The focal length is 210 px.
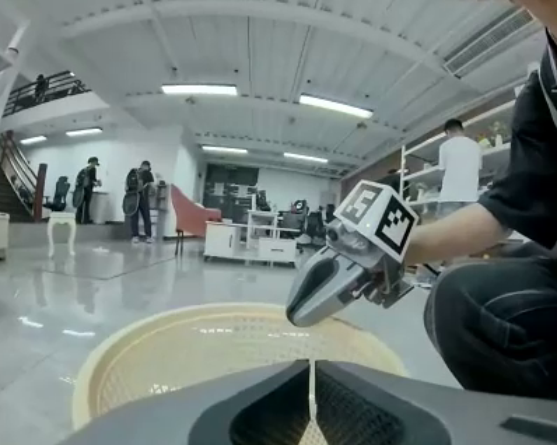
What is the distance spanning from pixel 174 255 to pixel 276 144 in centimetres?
442.5

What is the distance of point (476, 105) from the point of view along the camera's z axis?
214.4cm

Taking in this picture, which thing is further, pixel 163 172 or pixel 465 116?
pixel 163 172

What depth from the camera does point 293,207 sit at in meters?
4.871

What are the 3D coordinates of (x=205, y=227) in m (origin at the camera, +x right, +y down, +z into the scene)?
(-0.923, 0.049, 2.646)

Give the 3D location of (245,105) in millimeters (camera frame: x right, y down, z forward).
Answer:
(-691, -2337, 4093)

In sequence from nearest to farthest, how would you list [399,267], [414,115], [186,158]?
1. [399,267]
2. [414,115]
3. [186,158]

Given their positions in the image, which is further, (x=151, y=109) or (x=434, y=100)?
(x=151, y=109)

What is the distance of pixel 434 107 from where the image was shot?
298.1 centimetres

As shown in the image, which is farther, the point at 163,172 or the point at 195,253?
the point at 163,172

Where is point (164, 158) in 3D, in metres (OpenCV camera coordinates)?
(-2.705, -1.548, 4.836)

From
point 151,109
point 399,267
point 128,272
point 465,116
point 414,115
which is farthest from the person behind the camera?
point 151,109

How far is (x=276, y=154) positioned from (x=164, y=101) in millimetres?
3066

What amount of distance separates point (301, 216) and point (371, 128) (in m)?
2.527

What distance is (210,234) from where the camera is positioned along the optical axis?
222.3 centimetres

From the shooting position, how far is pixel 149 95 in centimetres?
378.7

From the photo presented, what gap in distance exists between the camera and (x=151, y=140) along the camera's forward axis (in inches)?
189.09

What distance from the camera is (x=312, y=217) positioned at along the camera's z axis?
260.38 inches

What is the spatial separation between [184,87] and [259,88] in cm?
131.1

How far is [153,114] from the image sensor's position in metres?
4.548

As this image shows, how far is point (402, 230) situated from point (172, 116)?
5.826 m

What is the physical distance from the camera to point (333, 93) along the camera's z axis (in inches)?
136.37

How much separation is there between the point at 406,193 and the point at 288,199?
3.441m
